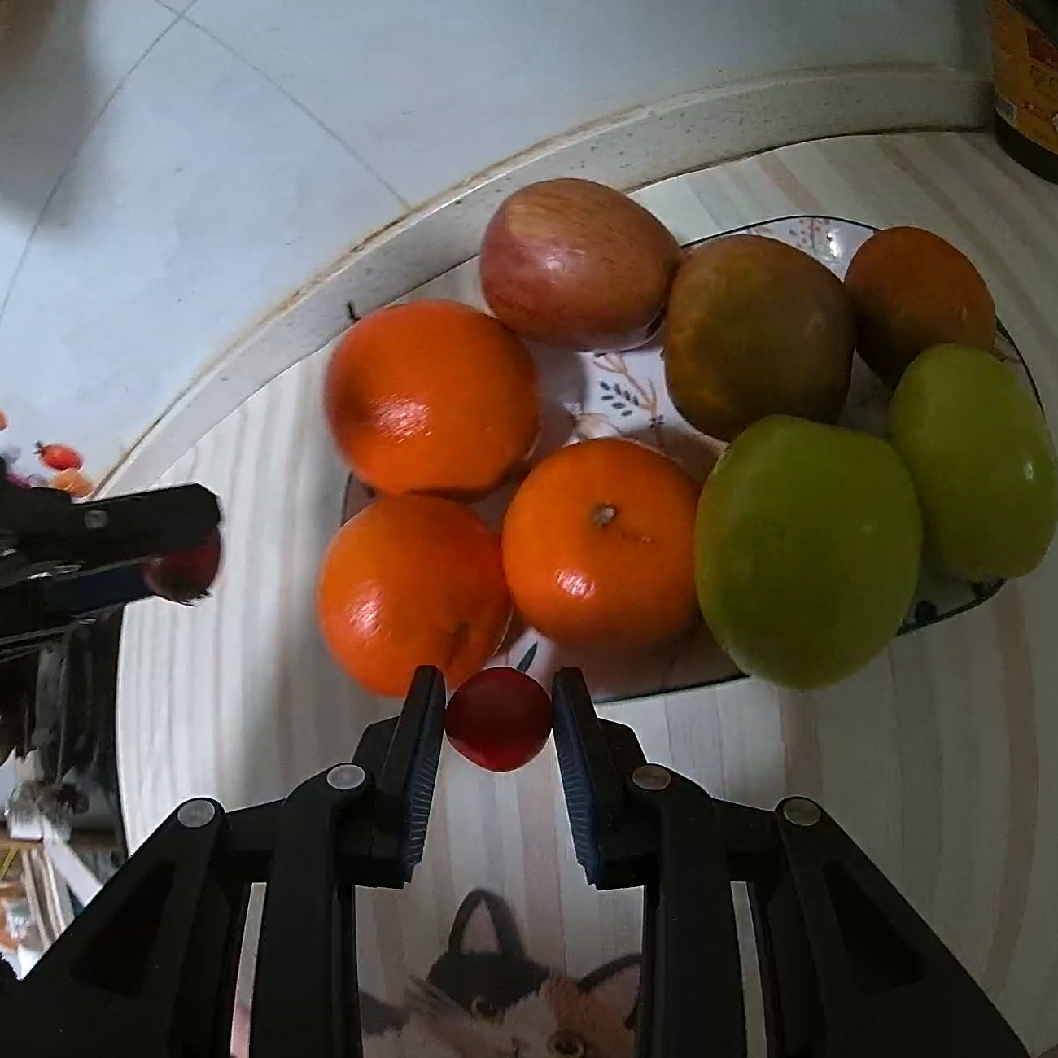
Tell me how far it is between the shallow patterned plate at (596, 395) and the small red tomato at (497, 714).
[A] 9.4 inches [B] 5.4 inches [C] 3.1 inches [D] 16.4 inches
B
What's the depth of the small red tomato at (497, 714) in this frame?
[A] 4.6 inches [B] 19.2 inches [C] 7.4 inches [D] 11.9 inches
A
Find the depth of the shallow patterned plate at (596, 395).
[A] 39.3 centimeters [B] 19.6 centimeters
B
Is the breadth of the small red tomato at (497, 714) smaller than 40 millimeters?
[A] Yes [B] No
A
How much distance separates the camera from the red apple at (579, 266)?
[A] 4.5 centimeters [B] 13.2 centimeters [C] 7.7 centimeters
B
